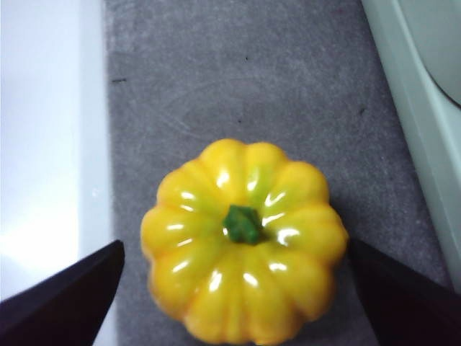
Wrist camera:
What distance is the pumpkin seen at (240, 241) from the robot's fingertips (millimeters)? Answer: 14 millimeters
